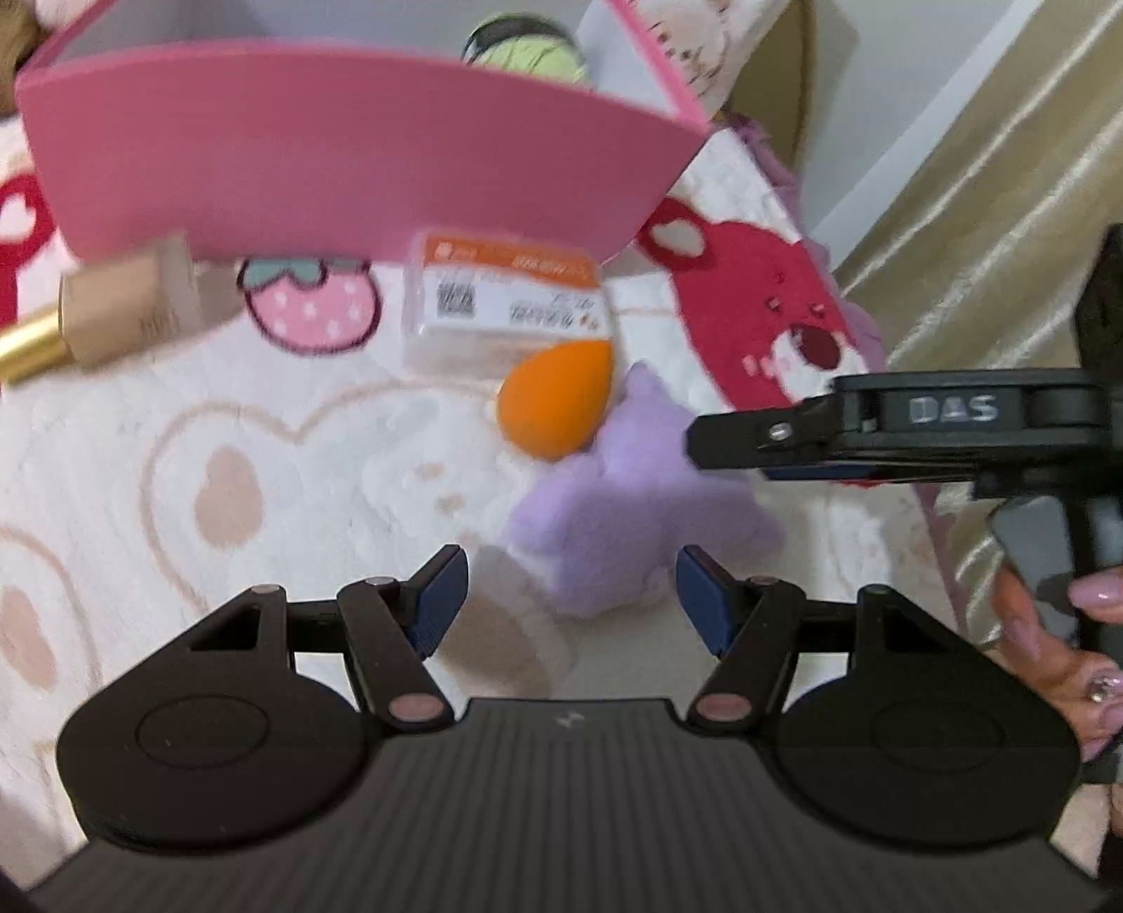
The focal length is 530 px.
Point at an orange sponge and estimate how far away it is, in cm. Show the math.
Pixel: (554, 400)
Endpoints: (555, 345), (555, 461)
Size in the image = 461 - 345 = 116 px
True size ≈ 4.6 cm
Depth = focal length · true size / size in the image = 530 · 4.6 / 116 = 21.0 cm
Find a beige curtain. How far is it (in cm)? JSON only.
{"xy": [983, 175], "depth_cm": 42.6}
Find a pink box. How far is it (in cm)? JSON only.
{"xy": [350, 154], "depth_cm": 16.0}
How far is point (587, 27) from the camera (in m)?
0.264
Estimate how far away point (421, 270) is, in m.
0.199
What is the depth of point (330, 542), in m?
0.171
